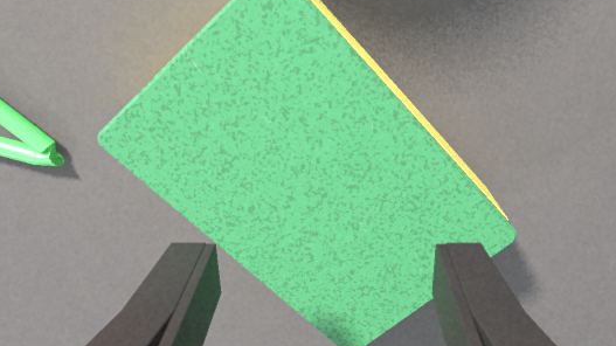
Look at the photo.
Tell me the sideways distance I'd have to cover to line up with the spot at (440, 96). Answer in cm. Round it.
For the spot at (440, 96): 4 centimetres to the right.
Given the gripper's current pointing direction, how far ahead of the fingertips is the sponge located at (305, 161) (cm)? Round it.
About 4 centimetres along the axis.
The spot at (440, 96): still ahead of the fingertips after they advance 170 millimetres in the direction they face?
no
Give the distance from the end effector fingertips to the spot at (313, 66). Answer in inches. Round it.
Distance is 2 inches.
